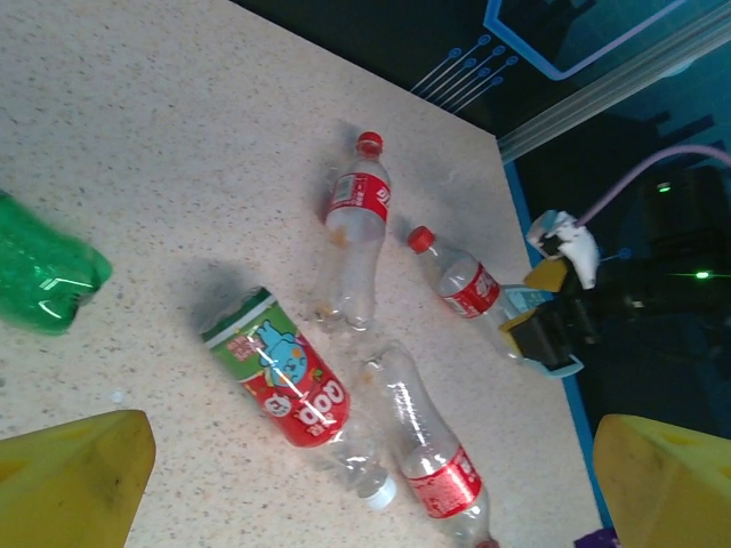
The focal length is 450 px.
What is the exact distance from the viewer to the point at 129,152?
35.9 cm

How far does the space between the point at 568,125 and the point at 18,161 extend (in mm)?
794

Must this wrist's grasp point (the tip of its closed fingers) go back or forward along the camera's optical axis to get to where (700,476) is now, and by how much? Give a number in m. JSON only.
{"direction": "back", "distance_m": 0.028}

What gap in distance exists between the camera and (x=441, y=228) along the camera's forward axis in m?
0.62

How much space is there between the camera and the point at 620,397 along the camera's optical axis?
2.339ft

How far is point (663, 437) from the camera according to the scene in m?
0.08

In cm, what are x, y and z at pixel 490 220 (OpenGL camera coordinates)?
(20.4, 8.5, -72.3)

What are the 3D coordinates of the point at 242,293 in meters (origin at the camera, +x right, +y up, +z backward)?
(-0.107, -0.018, -0.386)

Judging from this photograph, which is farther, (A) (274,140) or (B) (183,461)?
(A) (274,140)

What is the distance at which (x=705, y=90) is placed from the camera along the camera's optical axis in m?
0.65

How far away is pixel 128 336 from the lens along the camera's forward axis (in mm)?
316

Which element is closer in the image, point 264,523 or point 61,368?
point 61,368

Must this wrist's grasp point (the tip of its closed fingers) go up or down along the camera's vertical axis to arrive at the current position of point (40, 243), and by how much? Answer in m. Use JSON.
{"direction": "up", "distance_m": 0.051}

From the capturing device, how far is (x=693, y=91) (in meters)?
0.66

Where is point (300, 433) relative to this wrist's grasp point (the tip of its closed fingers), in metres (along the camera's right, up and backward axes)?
(-0.050, -0.086, -0.240)

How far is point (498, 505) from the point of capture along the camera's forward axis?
1.692 ft

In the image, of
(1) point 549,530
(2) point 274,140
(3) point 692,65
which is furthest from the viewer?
(3) point 692,65

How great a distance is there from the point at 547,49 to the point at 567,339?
1.522ft

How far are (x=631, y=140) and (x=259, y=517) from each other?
763 millimetres

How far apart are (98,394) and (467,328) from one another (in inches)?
16.95

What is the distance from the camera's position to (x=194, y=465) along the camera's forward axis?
317mm

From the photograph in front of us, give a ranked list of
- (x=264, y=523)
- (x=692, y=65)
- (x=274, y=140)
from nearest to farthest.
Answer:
(x=264, y=523) → (x=274, y=140) → (x=692, y=65)

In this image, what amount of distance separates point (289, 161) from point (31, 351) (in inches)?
11.39

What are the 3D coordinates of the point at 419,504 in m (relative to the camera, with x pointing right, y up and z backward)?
(0.054, -0.230, -0.440)

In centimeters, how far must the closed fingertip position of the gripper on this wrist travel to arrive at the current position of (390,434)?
34.8

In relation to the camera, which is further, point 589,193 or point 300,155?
point 589,193

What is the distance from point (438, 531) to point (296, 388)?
0.806ft
